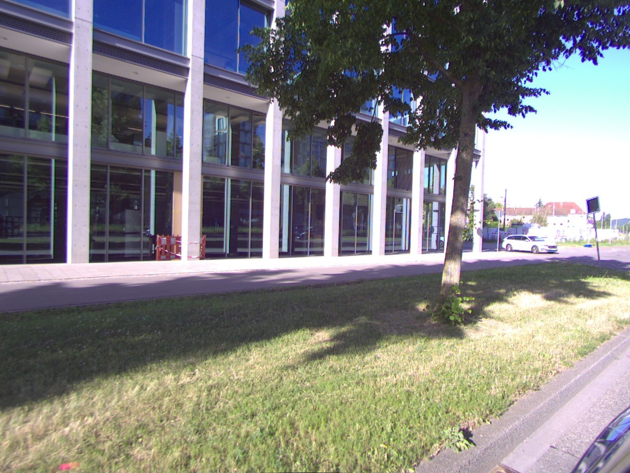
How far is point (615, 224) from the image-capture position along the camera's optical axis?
5089 cm

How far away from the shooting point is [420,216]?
24.4 meters

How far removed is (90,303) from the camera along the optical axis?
22.7 ft

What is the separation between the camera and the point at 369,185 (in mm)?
23824

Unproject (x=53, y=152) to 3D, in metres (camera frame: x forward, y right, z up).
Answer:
(13.00, -8.85, 2.72)

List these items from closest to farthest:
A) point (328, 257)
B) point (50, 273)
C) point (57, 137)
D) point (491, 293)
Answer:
point (491, 293), point (50, 273), point (57, 137), point (328, 257)

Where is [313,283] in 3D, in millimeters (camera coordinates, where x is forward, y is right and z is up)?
(10471, -41, -1196)

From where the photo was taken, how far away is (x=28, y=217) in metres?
12.7

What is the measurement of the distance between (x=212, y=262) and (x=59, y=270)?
4714mm

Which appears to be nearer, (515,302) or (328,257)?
(515,302)

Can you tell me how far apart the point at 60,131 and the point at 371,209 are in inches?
653

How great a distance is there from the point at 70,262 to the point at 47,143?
4283 mm

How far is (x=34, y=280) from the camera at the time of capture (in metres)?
8.64

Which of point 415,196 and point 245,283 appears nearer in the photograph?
point 245,283

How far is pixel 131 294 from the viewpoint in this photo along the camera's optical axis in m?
7.76

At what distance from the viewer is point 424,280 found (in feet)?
35.1

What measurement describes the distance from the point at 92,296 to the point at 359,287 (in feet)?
18.3

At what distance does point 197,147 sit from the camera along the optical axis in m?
14.5

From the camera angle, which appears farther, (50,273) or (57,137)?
(57,137)

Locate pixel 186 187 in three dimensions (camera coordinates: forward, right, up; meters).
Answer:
(14.46, -4.80, 1.75)

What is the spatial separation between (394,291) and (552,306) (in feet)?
9.82

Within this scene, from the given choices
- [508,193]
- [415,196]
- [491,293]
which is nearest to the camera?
[491,293]

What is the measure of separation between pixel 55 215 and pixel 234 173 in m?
7.18
